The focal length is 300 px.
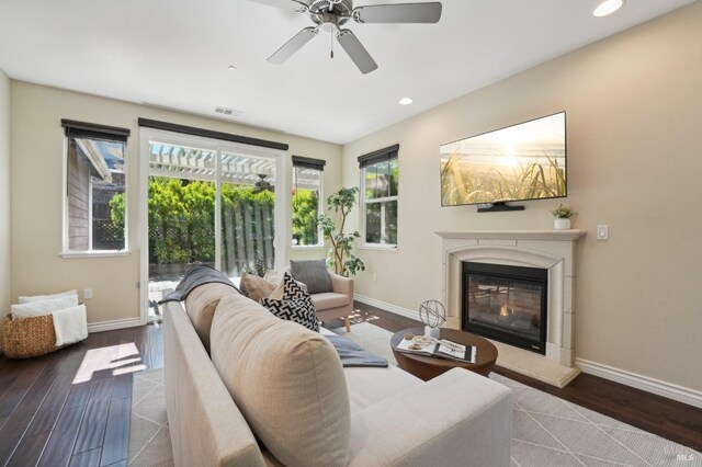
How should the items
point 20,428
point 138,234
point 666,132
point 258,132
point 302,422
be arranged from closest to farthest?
point 302,422 < point 20,428 < point 666,132 < point 138,234 < point 258,132

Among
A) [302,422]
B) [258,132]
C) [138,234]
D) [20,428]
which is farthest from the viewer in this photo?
[258,132]

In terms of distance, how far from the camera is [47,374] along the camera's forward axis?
8.00ft

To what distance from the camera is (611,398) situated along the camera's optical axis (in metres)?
2.14

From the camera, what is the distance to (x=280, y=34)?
93.9 inches

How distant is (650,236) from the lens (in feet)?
7.30

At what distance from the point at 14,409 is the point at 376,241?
3.97m

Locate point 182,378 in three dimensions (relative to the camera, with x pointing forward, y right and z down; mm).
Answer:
(1052, -583, 503)

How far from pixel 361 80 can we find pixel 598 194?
7.79 ft

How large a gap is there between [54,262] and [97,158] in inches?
48.7

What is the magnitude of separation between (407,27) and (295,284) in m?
2.09

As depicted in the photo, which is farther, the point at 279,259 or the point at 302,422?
the point at 279,259

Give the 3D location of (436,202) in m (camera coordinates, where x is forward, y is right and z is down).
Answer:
(3.78, 1.06, -0.39)

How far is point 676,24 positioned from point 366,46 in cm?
218

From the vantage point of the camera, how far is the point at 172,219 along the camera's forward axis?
3.94 meters

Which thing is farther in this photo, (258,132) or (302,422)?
(258,132)

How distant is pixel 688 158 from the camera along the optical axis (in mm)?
2086

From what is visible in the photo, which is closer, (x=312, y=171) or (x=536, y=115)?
(x=536, y=115)

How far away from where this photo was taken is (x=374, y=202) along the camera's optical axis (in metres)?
4.82

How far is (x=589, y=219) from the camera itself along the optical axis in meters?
2.52

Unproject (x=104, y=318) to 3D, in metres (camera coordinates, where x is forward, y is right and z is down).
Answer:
(3.47, -2.81, 0.97)

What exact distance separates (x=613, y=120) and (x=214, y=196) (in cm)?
438

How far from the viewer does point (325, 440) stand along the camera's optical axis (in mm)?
719
